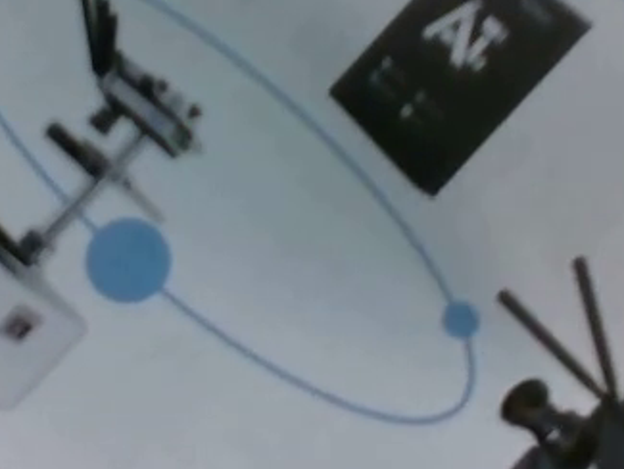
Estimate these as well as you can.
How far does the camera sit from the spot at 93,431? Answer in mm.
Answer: 149 millimeters, roughly.
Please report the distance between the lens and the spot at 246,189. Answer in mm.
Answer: The camera is 153 millimeters from the spot at 246,189.
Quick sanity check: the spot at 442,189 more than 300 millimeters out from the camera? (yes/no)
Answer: no
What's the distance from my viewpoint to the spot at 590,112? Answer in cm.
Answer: 15.4 centimeters.
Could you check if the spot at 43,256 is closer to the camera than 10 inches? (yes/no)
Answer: yes
